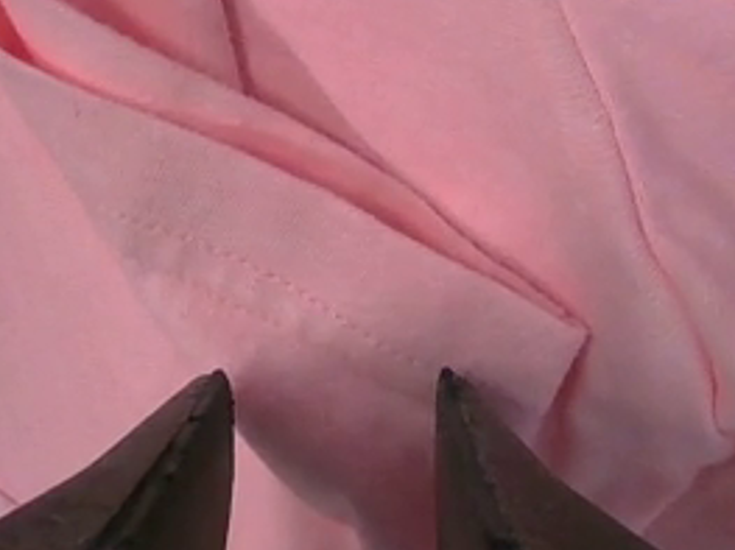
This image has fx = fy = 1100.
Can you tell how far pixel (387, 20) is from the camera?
147 mm
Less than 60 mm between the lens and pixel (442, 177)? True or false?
False
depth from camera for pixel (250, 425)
158 mm
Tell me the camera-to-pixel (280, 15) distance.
153 mm
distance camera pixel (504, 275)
144 mm
